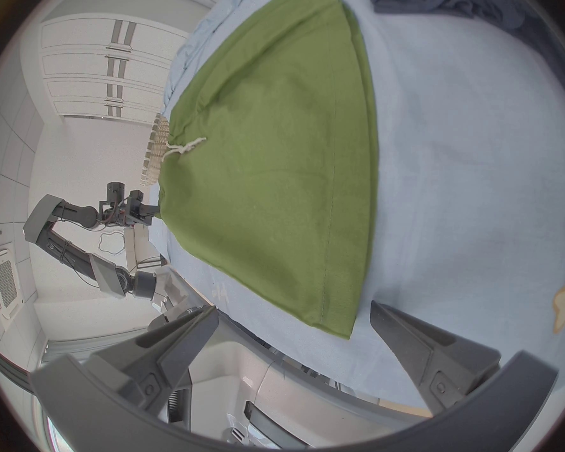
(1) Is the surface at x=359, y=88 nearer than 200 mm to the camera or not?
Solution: Yes.
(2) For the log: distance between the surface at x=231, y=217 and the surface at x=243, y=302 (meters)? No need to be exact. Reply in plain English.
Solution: Straight-line distance, the surface at x=231, y=217 to the surface at x=243, y=302: 0.10 m.
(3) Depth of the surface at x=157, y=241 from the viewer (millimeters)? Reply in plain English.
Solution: Looking through the camera, the surface at x=157, y=241 is about 649 mm away.
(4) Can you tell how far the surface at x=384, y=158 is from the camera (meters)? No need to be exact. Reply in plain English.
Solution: Relative to the camera, the surface at x=384, y=158 sits at a depth of 0.08 m.
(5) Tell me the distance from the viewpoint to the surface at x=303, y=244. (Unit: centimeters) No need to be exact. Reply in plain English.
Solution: Seen from the camera, the surface at x=303, y=244 lies at a depth of 11 cm.
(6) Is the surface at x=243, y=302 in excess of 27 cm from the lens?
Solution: No.
